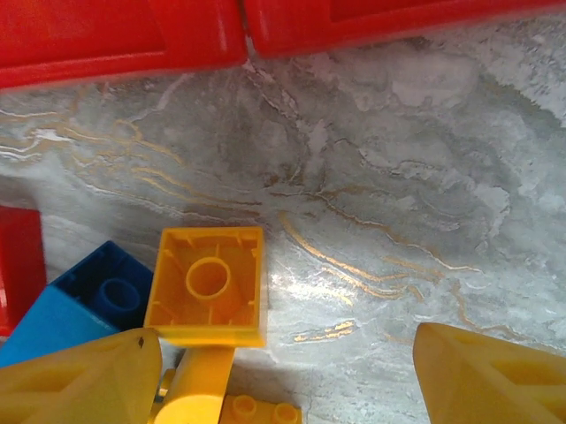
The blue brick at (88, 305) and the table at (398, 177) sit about 0.100 metres from each other.
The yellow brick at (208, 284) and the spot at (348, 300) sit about 0.051 metres from each other.
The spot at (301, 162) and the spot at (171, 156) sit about 0.042 metres from each other.
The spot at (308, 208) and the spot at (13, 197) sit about 0.100 metres from each other.
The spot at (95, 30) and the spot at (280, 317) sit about 0.102 metres from each other.
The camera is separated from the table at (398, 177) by 0.111 metres.
